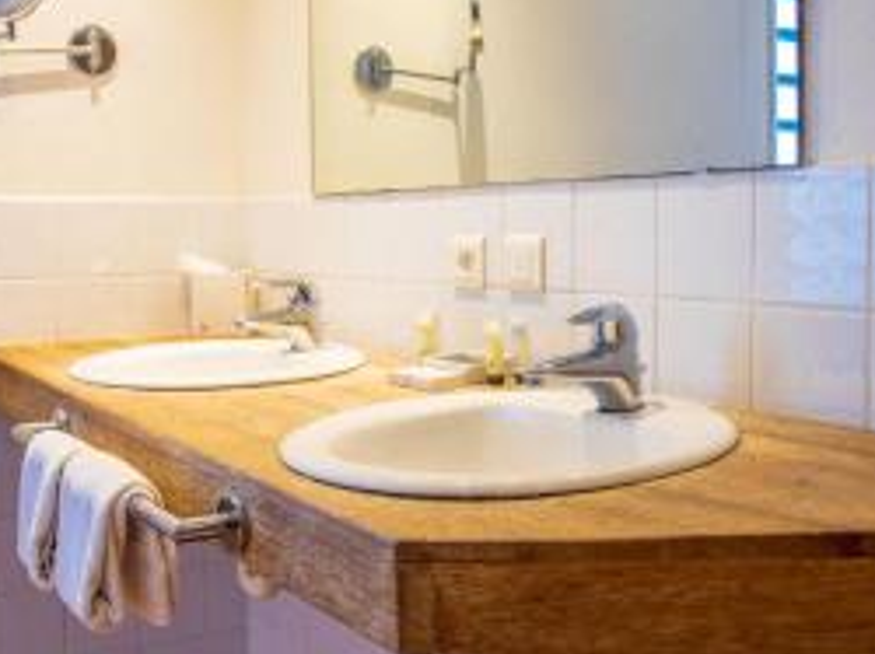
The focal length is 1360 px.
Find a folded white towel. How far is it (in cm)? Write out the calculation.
Location: (110, 547)
Edge pixels: (85, 449), (127, 613)
Size in the image = √((127 - 85)² + (613 - 449)²) = 169 px
Actual size ≈ 21.9 cm
Distance = focal length · actual size / size in the image = 1360 · 21.9 / 169 = 176.2 cm
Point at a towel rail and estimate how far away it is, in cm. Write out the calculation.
Location: (162, 515)
Edge pixels: (15, 424), (243, 543)
Size in the image = √((243 - 15)² + (543 - 424)²) = 257 px
Actual size ≈ 30.0 cm
Distance = focal length · actual size / size in the image = 1360 · 30.0 / 257 = 158.8 cm
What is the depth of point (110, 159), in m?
2.994
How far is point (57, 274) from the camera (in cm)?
292.8
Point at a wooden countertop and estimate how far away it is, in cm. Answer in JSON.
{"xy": [593, 522], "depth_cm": 134.9}
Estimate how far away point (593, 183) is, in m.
2.105
